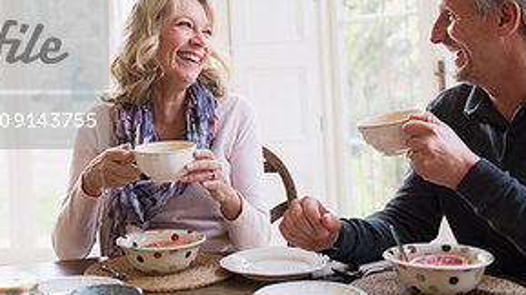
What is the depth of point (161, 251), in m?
1.39
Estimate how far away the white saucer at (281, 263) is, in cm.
141.7
